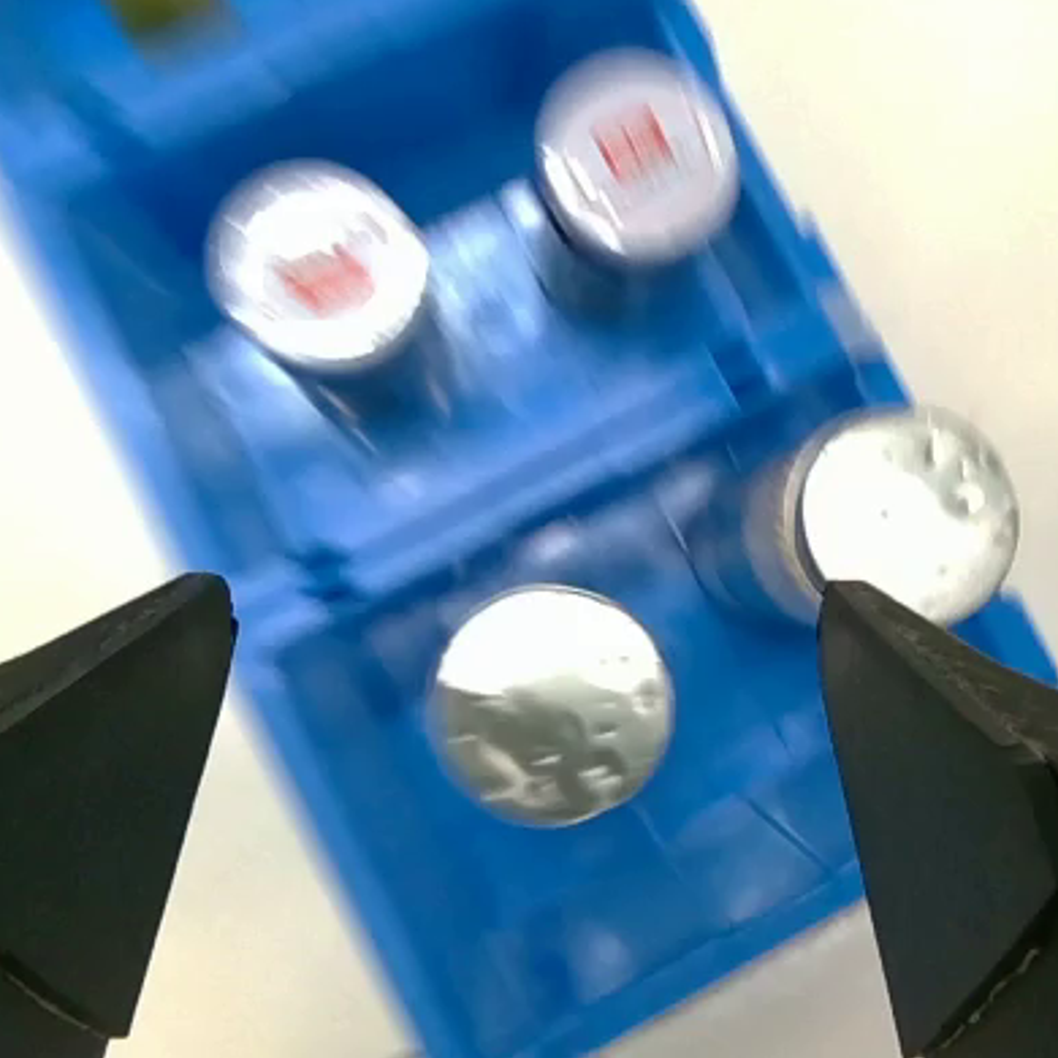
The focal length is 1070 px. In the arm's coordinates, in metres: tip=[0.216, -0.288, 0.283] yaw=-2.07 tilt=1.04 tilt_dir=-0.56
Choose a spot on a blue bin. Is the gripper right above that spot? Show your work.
Blue bin: at (381, 52)
Going straight down, the gripper lands at: (492, 622)
Error right in the picture ~ -0.034 m
Error up in the picture ~ 0.177 m
Picture right, in the arm's axes = (cos(yaw), sin(yaw)) = (cos(-2.07), sin(-2.07)) = (-0.479, -0.878)
Picture up, in the arm's axes = (-sin(yaw), cos(yaw)) = (0.878, -0.479)
Move = error right * picture right + error up * picture up = -0.034 * (-0.479, -0.878) + 0.177 * (0.878, -0.479) = (0.172, -0.055) m
Goal = tip + move = (0.216, -0.288) + (0.172, -0.055) = (0.388, -0.343) m
Distance to move = sqrt(0.172**2 + (-0.055)**2) = 0.181 m
Lined up (within 0.02 m)? 0.181 >= 0.02, so no
